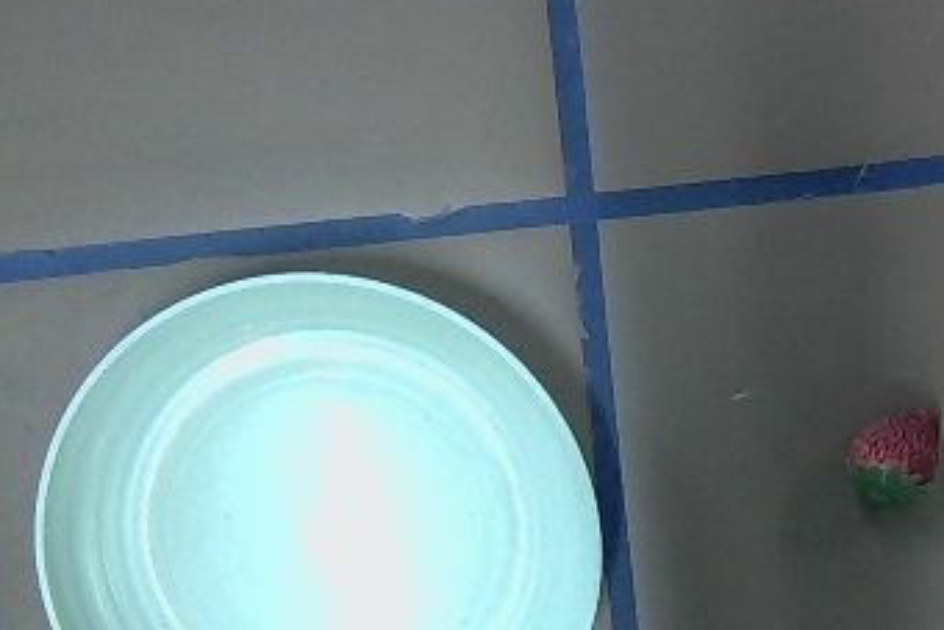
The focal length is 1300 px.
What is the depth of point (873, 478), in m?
0.451
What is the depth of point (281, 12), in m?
0.439
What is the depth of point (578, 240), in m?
0.458
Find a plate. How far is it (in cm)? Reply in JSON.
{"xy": [315, 484], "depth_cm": 46.7}
